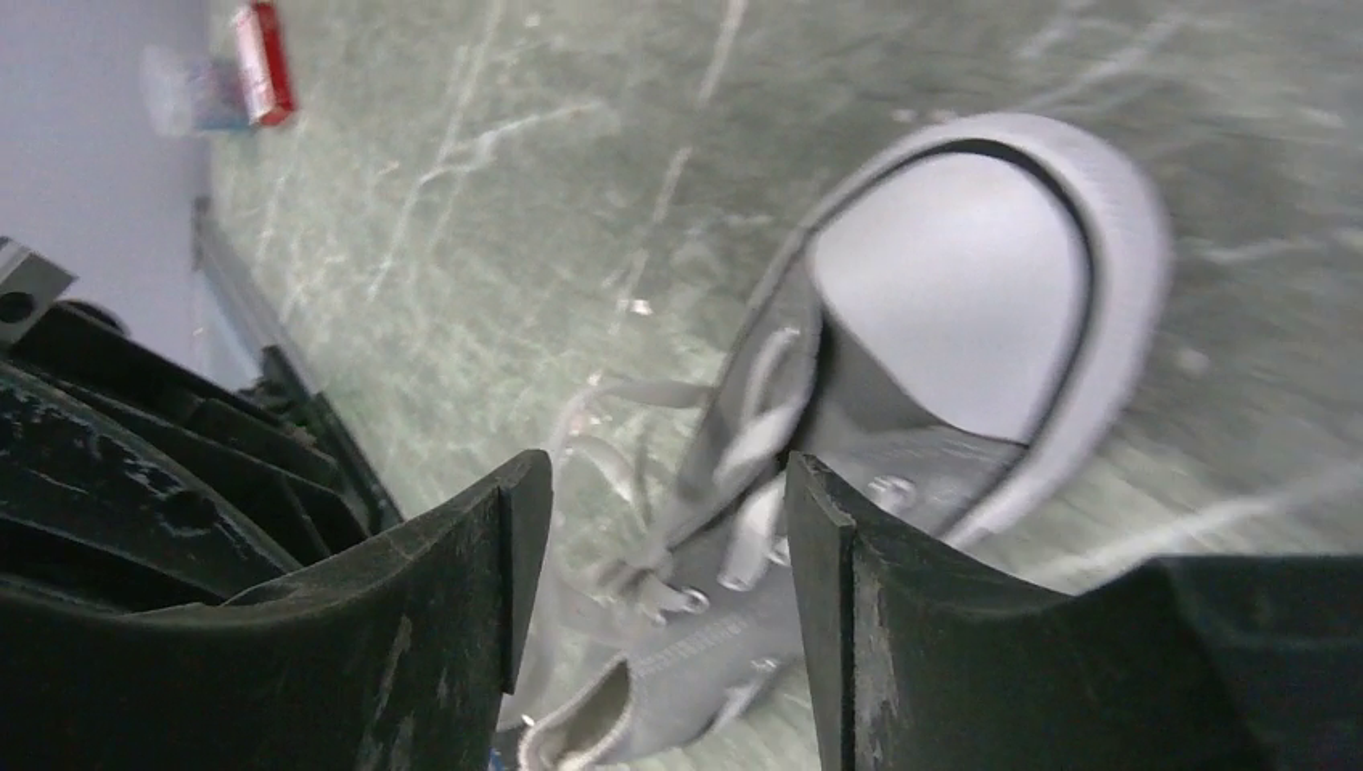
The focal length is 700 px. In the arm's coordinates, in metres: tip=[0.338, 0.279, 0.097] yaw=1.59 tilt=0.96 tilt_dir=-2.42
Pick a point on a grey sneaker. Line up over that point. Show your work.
Grey sneaker: at (939, 354)
Where the gripper would land: (765, 437)
Gap right in the picture ≈ 0.039 m
Gap up in the picture ≈ 0.024 m
Picture right, in the arm's axes = (cos(yaw), sin(yaw)) = (cos(1.59), sin(1.59)) = (-0.019, 1.000)
Picture up, in the arm's axes = (-sin(yaw), cos(yaw)) = (-1.000, -0.019)
Move = gap right * picture right + gap up * picture up = 0.039 * (-0.019, 1.000) + 0.024 * (-1.000, -0.019) = (-0.025, 0.039) m
New position = tip + move = (0.338, 0.279) + (-0.025, 0.039) = (0.313, 0.318) m
Distance to move = sqrt((-0.025)^2 + 0.039^2) = 0.046 m
Lined up before moving (within 0.02 m)? 0.046 >= 0.02, so no
